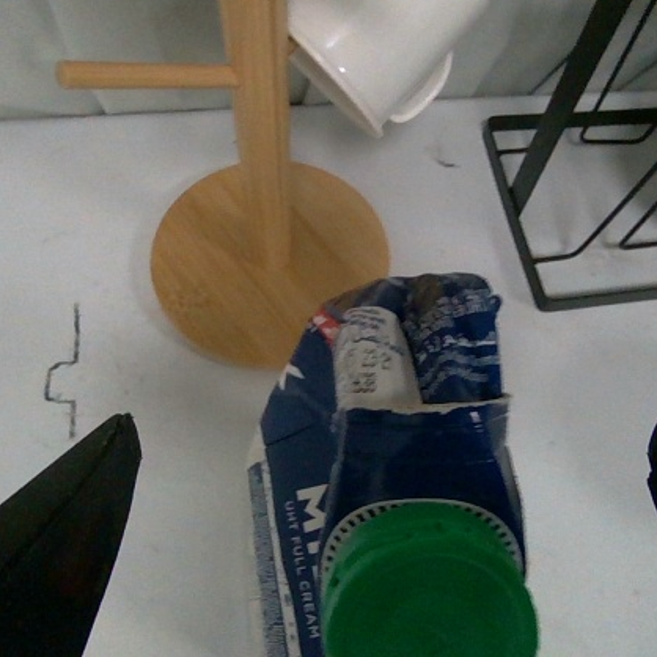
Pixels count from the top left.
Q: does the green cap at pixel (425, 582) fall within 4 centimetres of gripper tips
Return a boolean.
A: true
